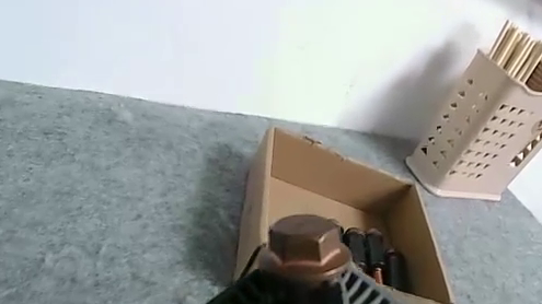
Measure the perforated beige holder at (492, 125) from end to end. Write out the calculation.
Physical size: about 15.5 cm
Edge pixels: (450, 195), (524, 84)
Size in the image = sqrt((524 - 450)^2 + (195 - 84)^2) = 133 px
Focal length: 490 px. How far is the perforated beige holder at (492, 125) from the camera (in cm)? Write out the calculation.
Distance from the camera = focal length * physical size / size in the image = 490 * 15.5 / 133 = 57.1 cm
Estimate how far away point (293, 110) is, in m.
0.55
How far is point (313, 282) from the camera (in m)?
0.11
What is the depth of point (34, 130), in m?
0.36
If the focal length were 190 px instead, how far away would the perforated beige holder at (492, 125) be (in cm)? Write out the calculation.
Distance from the camera = focal length * physical size / size in the image = 190 * 15.5 / 133 = 22.1 cm
